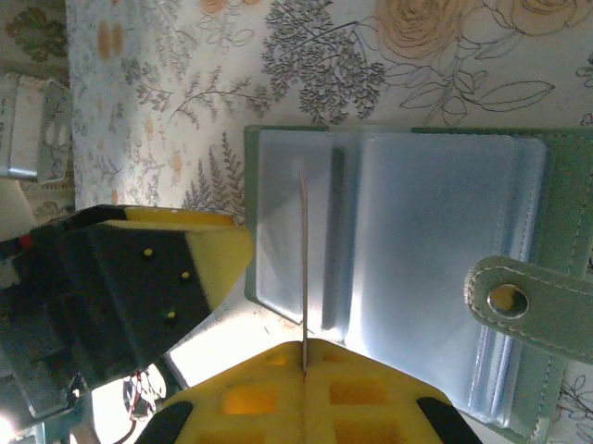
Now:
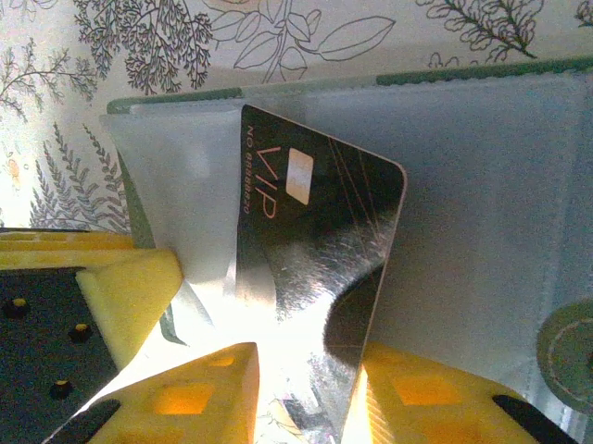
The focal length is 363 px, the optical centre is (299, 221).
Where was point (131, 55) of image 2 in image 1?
[306, 88]
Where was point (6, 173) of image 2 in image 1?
[169, 166]
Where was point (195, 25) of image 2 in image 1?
[371, 71]
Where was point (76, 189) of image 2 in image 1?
[231, 185]
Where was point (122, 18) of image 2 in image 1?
[305, 59]
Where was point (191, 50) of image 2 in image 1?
[363, 89]
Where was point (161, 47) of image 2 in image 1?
[336, 84]
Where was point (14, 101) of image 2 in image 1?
[191, 112]
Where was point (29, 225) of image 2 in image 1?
[180, 210]
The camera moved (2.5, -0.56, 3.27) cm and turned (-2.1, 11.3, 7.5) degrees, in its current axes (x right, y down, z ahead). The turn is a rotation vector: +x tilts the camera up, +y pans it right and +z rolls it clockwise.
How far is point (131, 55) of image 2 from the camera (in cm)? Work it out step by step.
In image 1: (306, 88)
Lens distortion: small
Without the rotation = (306, 88) rotated by (2.1, -11.3, -7.5) degrees = (214, 75)
Disparity in x = 214 - 131 = 83 px
Pixels from centre = 214 - 299 = -85 px
Depth = (focal length · move right - pixels from centre · move ahead) / disparity = (363 · 2.5 - (-85) · 3.27) / 83 = (907.5 - (-277.95)) / 83 = 1185.45 / 83 = 14.3 cm
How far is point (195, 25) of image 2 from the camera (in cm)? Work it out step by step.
In image 1: (371, 71)
Lens distortion: small
Without the rotation = (371, 71) rotated by (2.1, -11.3, -7.5) degrees = (278, 54)
Disparity in x = 278 - 195 = 83 px
Pixels from centre = 278 - 299 = -21 px
Depth = (focal length · move right - pixels from centre · move ahead) / disparity = (363 · 2.5 - (-21) · 3.27) / 83 = (907.5 - (-68.67)) / 83 = 976.17 / 83 = 11.8 cm
